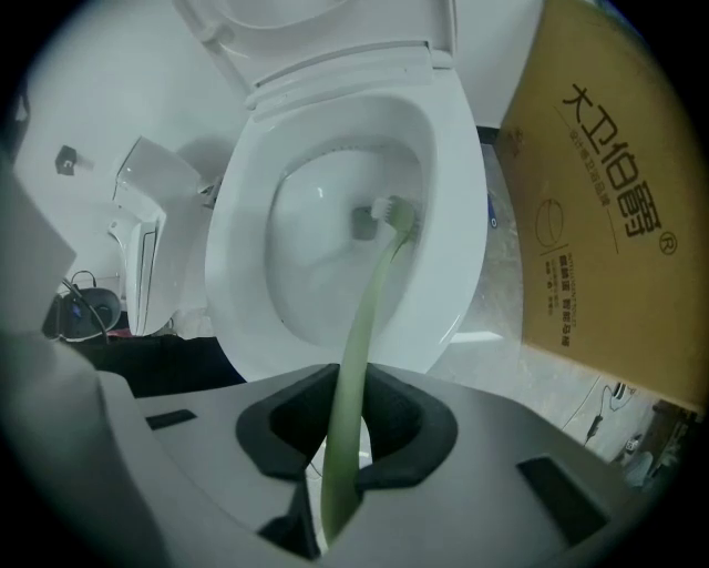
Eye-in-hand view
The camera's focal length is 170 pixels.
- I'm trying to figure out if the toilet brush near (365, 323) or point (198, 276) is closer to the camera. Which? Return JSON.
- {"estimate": "toilet brush near (365, 323)"}
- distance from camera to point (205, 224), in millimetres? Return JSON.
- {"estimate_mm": 606}
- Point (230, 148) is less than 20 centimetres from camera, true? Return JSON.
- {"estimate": false}
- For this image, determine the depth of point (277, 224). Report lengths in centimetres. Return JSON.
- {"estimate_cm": 30.0}
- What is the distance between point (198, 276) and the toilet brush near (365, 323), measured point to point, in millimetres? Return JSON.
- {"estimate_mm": 932}
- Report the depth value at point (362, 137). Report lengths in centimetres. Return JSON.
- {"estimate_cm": 24.1}
